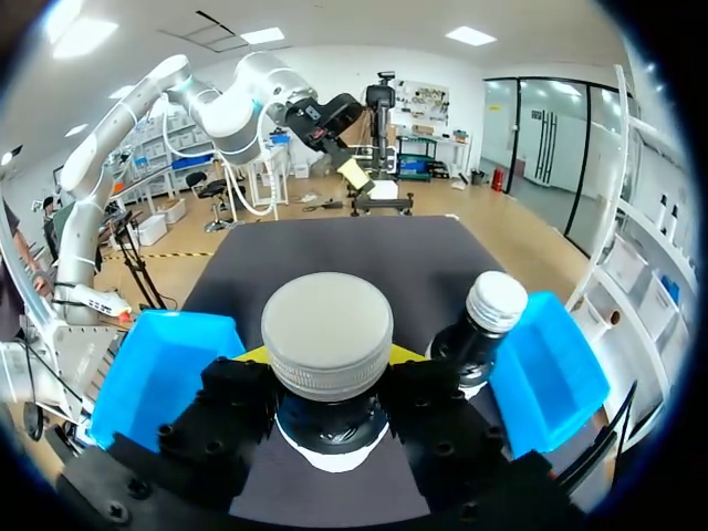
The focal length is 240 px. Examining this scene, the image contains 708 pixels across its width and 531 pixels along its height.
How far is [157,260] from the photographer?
181.0cm

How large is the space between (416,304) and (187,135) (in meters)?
4.52

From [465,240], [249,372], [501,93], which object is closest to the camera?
[249,372]

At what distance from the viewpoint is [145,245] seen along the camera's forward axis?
2.03 metres

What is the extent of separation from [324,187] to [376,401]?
344.2cm

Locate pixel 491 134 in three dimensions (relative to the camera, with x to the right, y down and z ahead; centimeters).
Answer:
(301.5, -250.1, 347.7)

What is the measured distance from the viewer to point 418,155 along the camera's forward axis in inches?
148.28

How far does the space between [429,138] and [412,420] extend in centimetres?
445.4

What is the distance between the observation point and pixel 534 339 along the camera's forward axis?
28.0cm

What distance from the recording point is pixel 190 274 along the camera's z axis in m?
1.64

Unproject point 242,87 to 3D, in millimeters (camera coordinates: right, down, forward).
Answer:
(-185, -322, 324)

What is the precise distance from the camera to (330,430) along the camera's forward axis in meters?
0.09

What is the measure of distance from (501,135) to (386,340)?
4965 millimetres

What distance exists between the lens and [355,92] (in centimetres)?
332.2

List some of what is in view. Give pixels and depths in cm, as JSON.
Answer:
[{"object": "cap", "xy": [326, 333], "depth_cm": 8.1}]

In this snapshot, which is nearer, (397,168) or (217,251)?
(217,251)

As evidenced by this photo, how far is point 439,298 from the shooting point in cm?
39.1

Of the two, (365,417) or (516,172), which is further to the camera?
(516,172)
